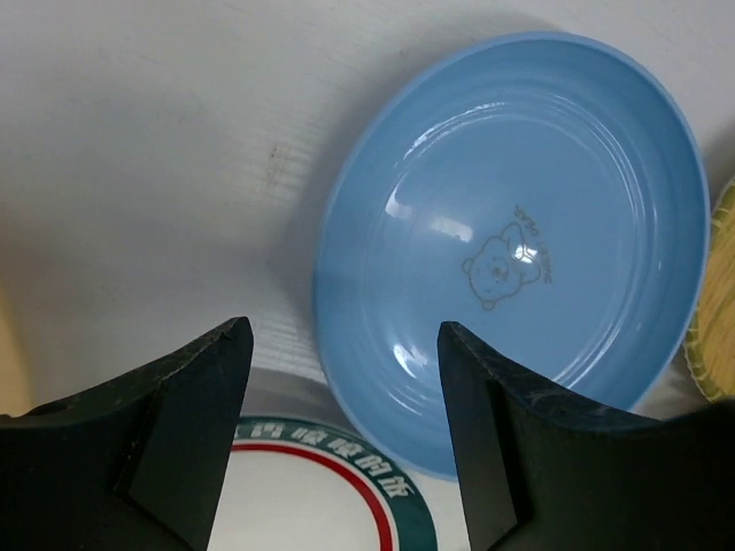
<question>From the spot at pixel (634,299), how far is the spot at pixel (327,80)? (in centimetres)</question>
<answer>20.0 cm.</answer>
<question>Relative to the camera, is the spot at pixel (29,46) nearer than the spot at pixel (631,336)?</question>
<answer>Yep.</answer>
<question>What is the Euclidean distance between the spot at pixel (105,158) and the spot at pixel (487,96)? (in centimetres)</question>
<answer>15.7 cm.</answer>
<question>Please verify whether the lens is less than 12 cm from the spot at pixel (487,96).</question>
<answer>Nope.</answer>
